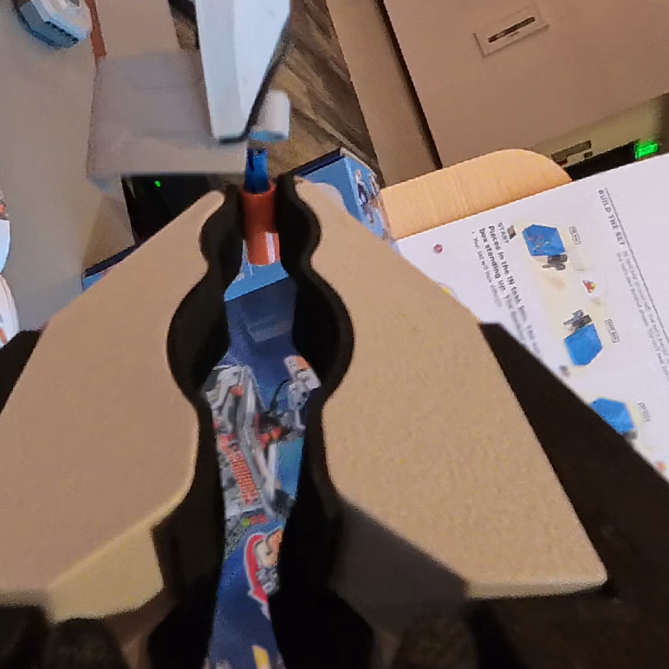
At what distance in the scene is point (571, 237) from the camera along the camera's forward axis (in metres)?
0.528

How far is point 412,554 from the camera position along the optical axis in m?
0.071

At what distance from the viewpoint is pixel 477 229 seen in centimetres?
52.9

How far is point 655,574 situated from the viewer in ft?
0.234

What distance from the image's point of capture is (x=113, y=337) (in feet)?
0.302

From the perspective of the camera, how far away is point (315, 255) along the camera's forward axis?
10.9 centimetres
